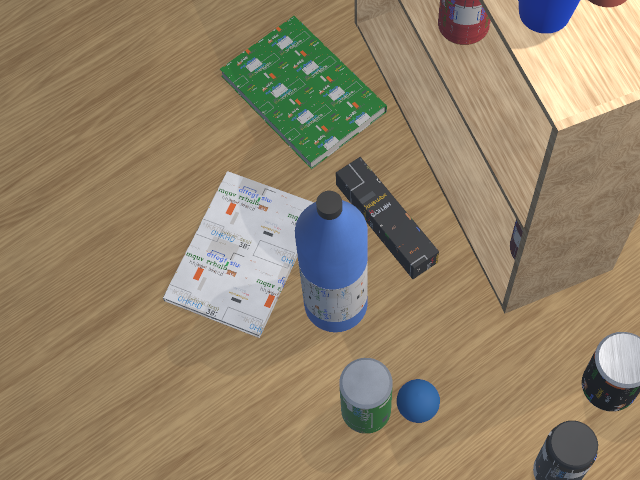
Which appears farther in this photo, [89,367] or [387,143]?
[387,143]

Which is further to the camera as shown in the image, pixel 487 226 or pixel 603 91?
pixel 487 226

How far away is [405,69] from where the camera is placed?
1.774 meters

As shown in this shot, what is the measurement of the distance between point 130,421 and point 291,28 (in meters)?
0.644

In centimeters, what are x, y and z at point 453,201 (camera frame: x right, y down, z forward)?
(19.0, -5.5, 167.9)

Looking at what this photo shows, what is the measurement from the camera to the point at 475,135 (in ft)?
4.733

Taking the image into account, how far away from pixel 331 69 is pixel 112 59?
34.0cm

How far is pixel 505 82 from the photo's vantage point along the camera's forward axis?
1.473 metres

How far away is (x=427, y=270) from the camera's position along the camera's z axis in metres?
1.647

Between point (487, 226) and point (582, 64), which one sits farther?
point (487, 226)

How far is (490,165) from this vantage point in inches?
56.09

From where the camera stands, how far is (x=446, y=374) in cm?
158.2

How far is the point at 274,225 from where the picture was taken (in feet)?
5.478

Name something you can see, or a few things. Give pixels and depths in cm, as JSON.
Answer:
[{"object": "can", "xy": [613, 372], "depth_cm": 146.1}, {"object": "box", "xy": [387, 218], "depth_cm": 163.7}]

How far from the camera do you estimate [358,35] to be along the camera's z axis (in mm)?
1814

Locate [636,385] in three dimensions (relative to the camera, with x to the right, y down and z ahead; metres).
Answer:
(0.391, 0.180, 1.456)

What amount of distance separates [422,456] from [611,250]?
0.369 m

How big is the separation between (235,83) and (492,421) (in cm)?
62.7
